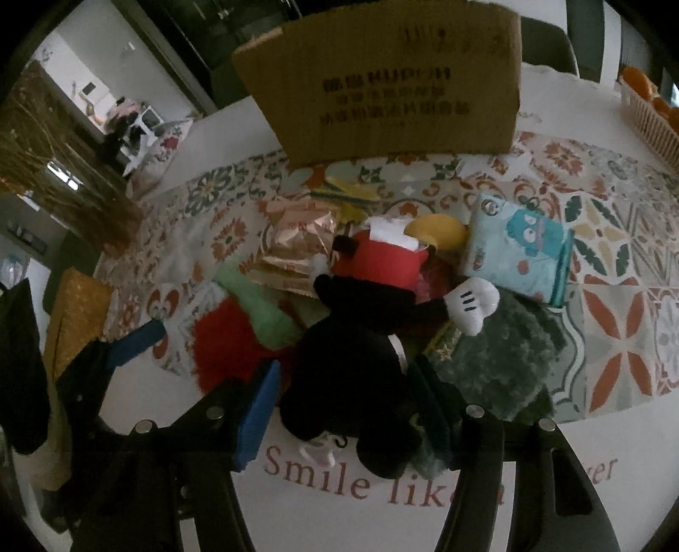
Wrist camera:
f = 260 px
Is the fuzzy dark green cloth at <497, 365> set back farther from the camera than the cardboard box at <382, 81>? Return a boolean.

false

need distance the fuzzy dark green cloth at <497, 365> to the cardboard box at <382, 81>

0.210m

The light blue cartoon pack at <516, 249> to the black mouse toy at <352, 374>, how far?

0.111m

